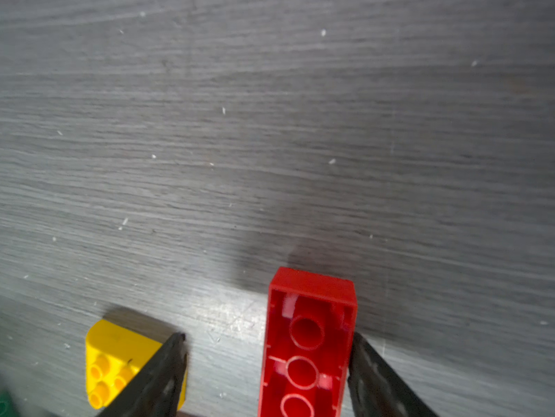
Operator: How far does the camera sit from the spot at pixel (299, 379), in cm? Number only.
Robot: 8.8
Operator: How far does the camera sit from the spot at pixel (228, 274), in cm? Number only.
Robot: 11.5
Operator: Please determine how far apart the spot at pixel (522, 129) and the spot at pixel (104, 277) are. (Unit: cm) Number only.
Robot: 20.5
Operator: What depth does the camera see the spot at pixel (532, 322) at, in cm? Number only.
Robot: 8.5
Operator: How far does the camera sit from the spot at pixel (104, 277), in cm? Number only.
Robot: 13.8
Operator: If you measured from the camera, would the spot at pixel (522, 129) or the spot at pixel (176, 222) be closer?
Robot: spot at pixel (522, 129)
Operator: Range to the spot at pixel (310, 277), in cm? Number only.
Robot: 9.8
